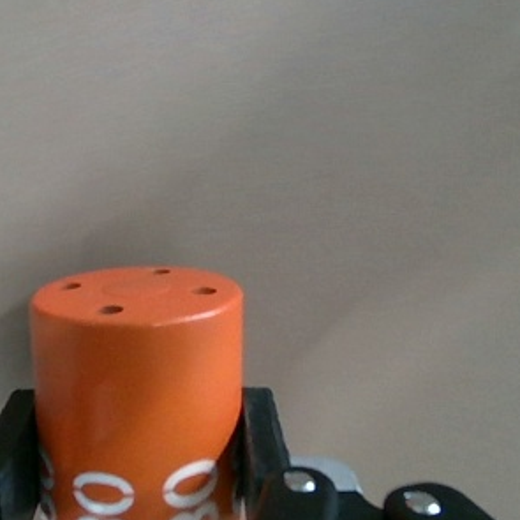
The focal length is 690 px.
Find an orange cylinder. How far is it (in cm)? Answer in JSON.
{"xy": [134, 346], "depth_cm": 12.1}
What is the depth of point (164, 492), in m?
0.125
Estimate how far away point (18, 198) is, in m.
0.171
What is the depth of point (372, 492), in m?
0.200
